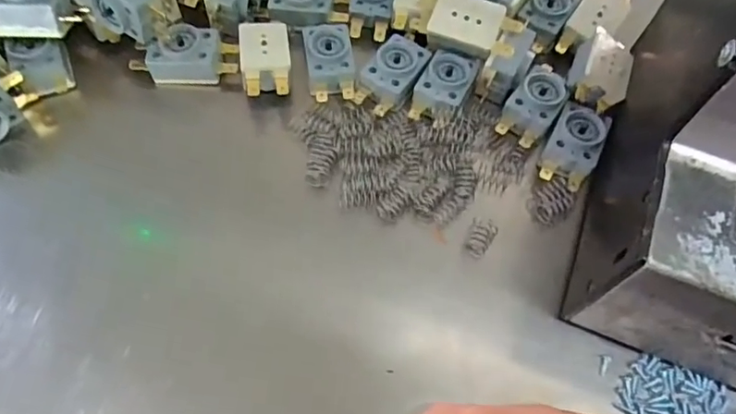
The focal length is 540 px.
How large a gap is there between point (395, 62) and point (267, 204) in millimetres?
127

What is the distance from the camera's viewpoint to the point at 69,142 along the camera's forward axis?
30.9 cm

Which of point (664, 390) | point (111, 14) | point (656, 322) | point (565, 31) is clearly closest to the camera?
point (656, 322)

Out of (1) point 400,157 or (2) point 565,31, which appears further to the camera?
(2) point 565,31

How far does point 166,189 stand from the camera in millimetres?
341

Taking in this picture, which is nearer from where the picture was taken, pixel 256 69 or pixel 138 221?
pixel 256 69

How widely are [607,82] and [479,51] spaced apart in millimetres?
70

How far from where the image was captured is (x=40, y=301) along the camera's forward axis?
31.6 cm

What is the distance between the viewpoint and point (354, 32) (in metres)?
0.331

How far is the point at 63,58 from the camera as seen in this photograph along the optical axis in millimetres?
298

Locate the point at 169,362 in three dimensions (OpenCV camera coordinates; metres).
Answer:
(-0.133, 0.104, 0.362)

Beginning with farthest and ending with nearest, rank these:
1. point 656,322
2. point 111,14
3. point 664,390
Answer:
point 111,14 → point 664,390 → point 656,322

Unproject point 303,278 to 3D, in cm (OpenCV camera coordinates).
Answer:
(-4.5, 5.0, 38.0)

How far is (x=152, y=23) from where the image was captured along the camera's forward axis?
28.9 cm

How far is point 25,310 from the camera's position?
0.311 metres

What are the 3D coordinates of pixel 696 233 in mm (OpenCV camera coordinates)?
(116, 9, 190)

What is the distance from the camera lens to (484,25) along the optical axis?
0.960 feet

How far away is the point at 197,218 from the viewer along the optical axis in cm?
35.5

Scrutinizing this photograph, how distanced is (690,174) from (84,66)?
12.50 inches

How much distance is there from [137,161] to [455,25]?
0.666ft

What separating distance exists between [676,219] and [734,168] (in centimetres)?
3.5

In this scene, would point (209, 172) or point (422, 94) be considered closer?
point (422, 94)

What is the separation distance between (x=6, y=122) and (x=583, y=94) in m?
0.305
